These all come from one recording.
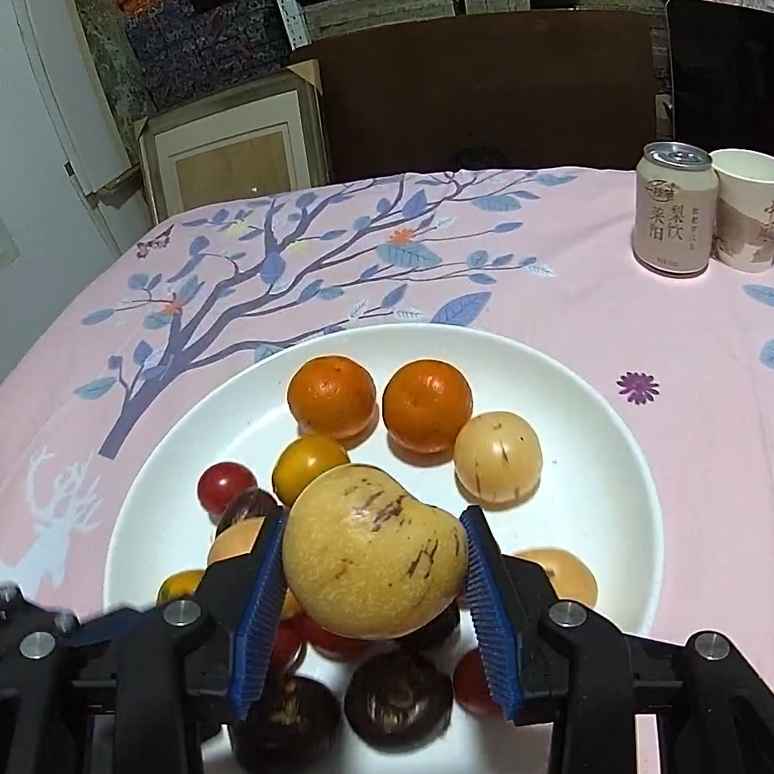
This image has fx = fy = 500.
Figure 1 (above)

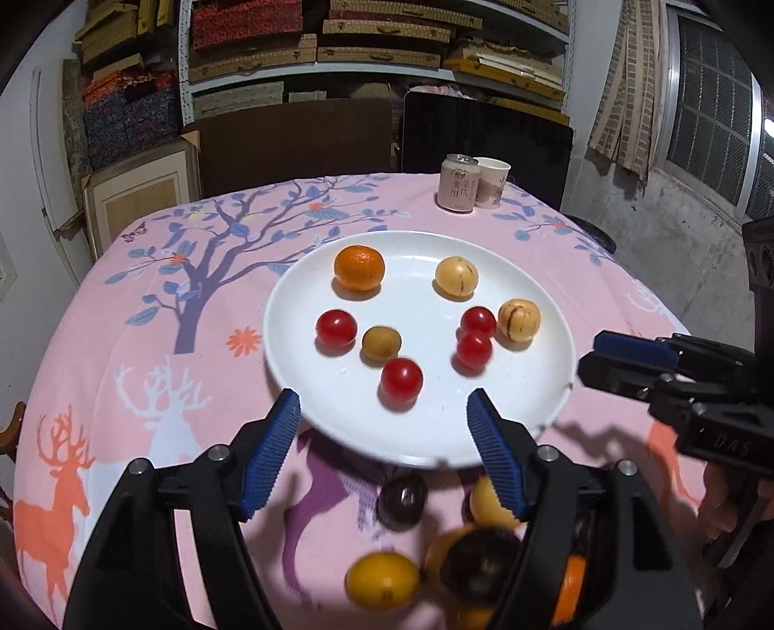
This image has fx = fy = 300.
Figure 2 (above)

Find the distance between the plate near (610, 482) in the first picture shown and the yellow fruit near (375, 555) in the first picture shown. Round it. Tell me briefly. 6 in or so.
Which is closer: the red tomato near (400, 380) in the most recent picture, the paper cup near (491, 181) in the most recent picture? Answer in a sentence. The red tomato is nearer.
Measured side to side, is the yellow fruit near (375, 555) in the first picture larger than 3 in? No
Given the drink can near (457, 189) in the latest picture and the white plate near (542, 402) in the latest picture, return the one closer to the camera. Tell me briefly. The white plate, I think.
